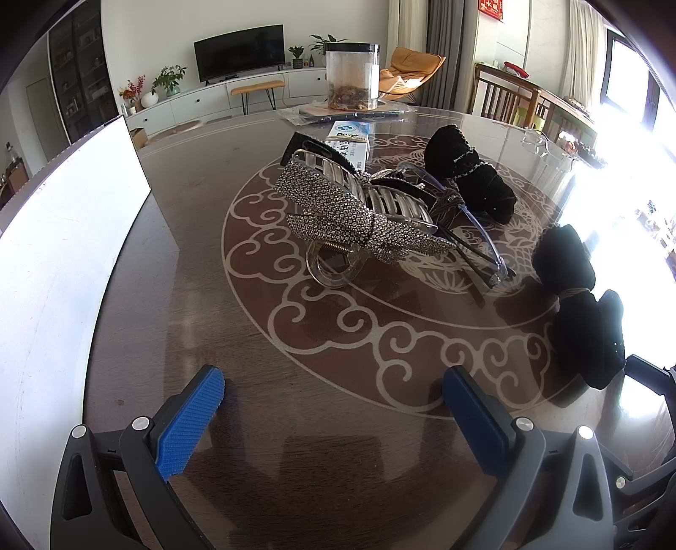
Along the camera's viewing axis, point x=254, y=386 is 11.2 centimetres out.
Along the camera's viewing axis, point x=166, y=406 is 7.4 centimetres out.
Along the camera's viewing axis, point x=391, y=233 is 10.9 centimetres out.
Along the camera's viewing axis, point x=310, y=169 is 9.6 centimetres out.
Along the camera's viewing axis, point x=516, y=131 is 42.0 centimetres out.
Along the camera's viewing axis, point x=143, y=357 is 11.8 centimetres out.
